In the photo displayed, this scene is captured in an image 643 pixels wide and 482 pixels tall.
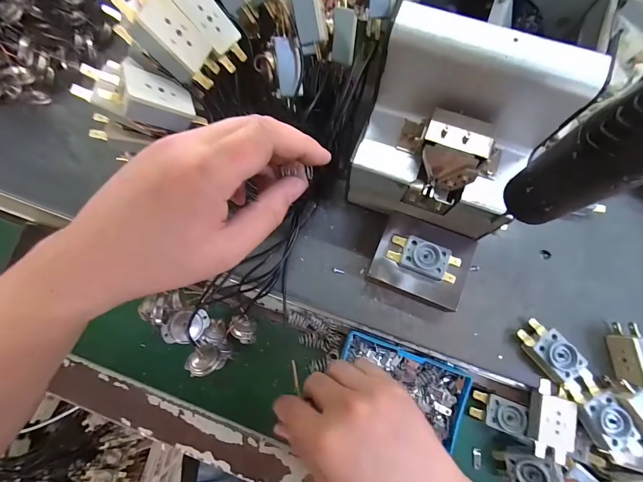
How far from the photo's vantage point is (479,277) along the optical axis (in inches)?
11.81

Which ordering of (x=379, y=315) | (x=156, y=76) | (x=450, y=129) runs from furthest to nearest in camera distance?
(x=379, y=315) > (x=450, y=129) > (x=156, y=76)

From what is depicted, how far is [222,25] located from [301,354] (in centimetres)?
27.9

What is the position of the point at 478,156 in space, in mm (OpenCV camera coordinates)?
(106, -57, 214)

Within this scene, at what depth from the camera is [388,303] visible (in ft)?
0.97

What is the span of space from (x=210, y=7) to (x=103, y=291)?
0.19m

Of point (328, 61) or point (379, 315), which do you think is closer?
point (328, 61)

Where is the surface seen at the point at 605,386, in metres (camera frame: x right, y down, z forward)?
(0.241, 0.124, 0.269)

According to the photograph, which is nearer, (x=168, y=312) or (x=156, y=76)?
(x=156, y=76)

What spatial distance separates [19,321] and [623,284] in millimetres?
451

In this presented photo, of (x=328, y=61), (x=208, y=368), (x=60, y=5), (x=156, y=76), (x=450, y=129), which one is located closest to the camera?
(x=156, y=76)

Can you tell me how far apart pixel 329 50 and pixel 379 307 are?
0.717 ft

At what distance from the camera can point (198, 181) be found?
0.14 metres

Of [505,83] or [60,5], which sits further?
[60,5]

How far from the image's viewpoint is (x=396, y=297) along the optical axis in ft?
0.97

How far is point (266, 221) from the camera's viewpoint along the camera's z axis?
0.18m

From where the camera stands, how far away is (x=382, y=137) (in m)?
0.25

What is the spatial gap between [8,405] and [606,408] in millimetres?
412

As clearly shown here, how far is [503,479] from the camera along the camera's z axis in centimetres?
28.6

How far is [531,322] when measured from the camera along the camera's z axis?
0.918 feet

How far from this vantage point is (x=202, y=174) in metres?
0.14

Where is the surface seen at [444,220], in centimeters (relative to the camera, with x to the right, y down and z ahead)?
(11.0, -1.8, 28.3)

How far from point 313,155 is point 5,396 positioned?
21.8cm
